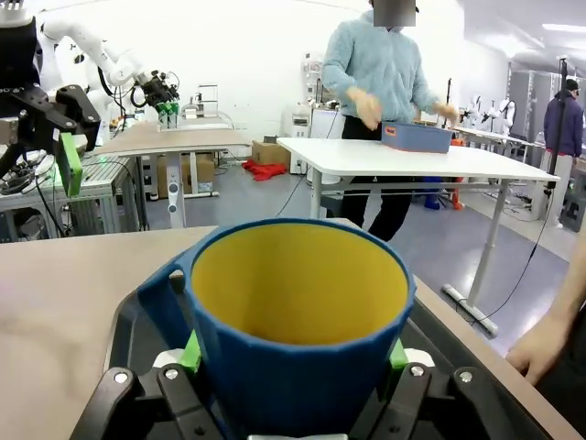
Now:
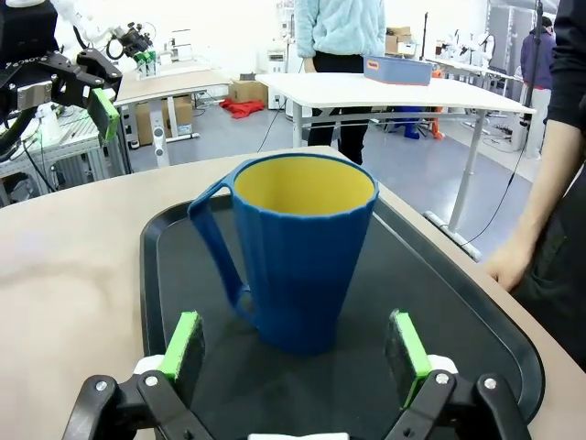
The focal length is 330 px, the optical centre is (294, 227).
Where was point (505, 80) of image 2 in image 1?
[526, 147]
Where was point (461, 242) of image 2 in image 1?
[480, 317]
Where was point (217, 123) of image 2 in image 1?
[238, 183]
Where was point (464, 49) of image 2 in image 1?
[486, 116]
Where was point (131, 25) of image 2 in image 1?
[155, 73]
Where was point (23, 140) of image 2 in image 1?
[36, 175]
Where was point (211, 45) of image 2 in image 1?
[237, 104]
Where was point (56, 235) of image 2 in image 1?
[34, 290]
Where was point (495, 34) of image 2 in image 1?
[516, 100]
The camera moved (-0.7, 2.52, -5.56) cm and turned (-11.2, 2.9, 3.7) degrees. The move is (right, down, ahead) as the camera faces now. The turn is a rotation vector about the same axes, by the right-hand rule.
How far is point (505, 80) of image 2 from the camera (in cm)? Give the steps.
Match in image 1: (526, 147)
Lens distortion: too large to triangulate
Depth ≈ 437.2 cm
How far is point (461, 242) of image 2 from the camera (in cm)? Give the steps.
Match in image 1: (480, 317)
Lens distortion: too large to triangulate
Depth ≈ 176.0 cm
